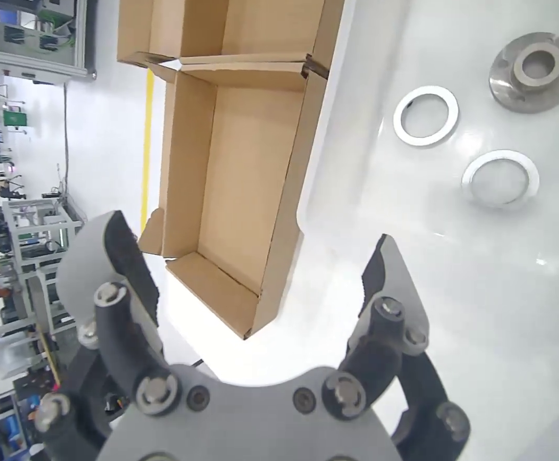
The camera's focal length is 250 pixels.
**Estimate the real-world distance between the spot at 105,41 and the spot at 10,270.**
3218 millimeters.

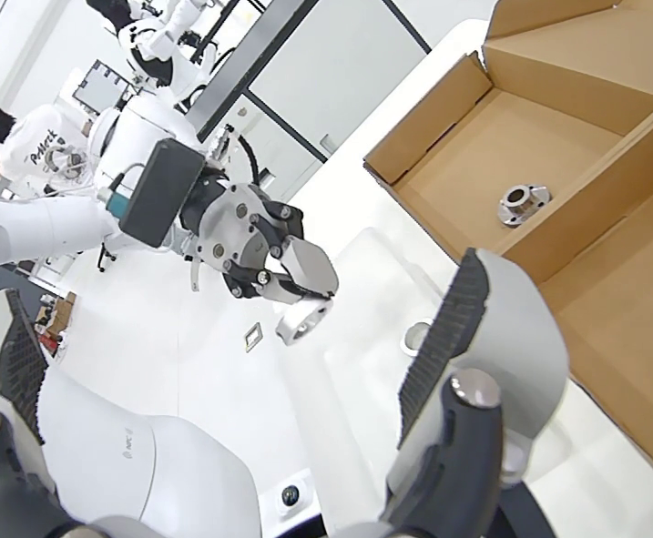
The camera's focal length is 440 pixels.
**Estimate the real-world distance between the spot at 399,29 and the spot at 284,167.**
432 millimeters.

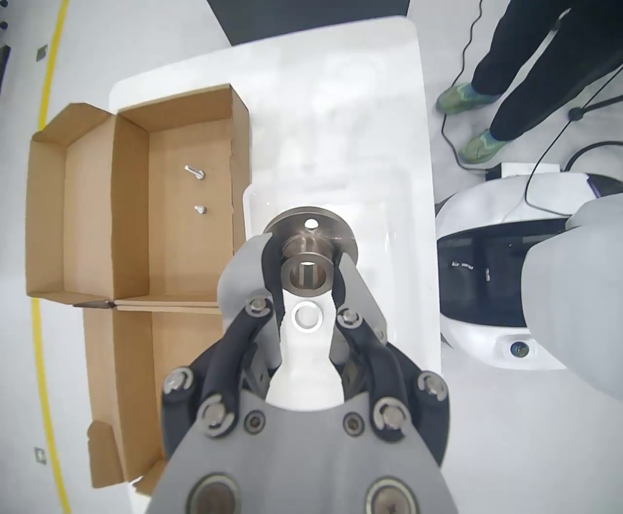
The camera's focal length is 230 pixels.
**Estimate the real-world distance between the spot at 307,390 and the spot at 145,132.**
543 millimeters.

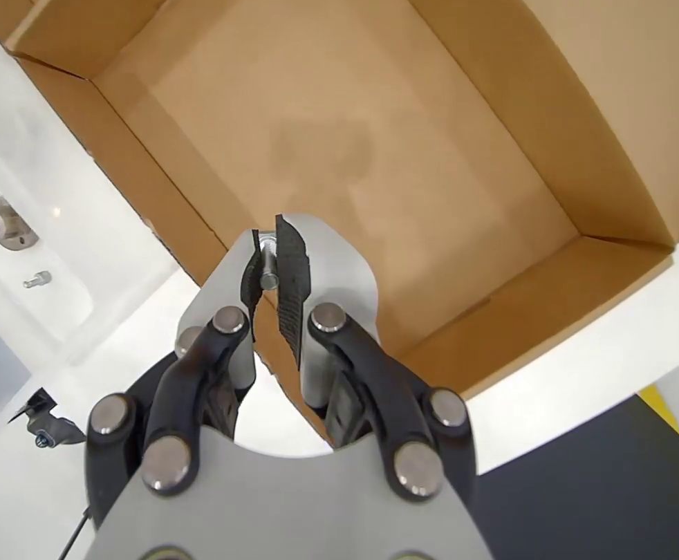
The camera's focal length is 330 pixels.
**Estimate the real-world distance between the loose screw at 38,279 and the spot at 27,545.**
2405 millimeters.

